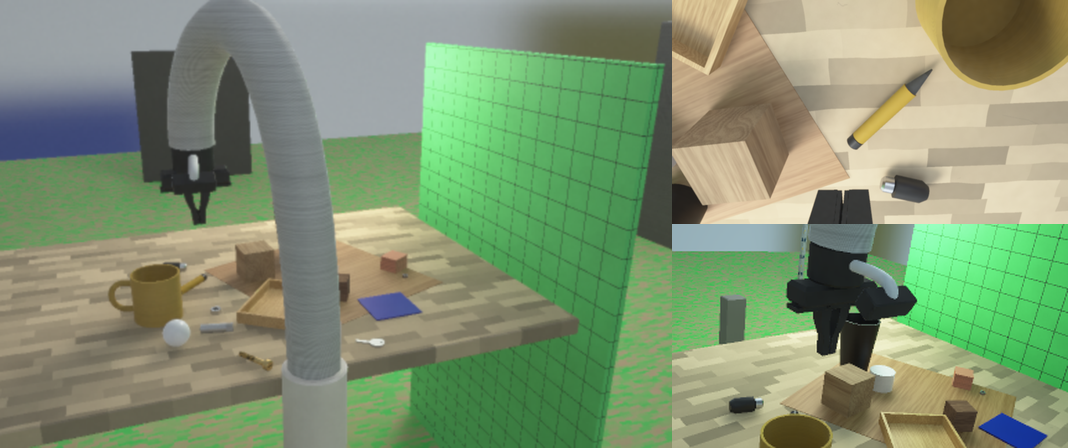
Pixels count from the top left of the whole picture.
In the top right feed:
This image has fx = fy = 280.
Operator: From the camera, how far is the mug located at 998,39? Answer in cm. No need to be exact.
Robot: 21 cm
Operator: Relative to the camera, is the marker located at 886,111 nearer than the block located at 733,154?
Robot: No
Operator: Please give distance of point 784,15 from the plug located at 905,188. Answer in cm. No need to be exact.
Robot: 19 cm
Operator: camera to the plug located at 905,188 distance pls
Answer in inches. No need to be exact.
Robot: 11 in
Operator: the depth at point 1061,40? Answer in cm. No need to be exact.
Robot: 15 cm
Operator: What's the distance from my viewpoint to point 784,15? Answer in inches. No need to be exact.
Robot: 8 in
